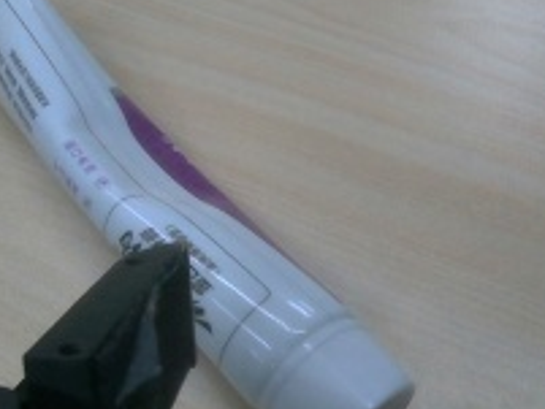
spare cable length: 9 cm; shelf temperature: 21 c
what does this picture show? a white squeeze tube with purple markings and dark print lies on a light wood-look surface, with a black gripper part in the corner.
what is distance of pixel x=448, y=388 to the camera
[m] 0.137
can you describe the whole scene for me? a white tube with a purple patch and some dark printed text lies diagonally across a pale wood-grain surface, with its cap toward the bottom right. part of a black gripper pokes in at the lower left, covering a bit of the tube. the image is a little blurry and the rest of the surface looks empty.
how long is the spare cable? the spare cable is 9 cm long.
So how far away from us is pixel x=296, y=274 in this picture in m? 0.132
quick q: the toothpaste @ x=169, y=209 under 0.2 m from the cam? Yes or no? Yes
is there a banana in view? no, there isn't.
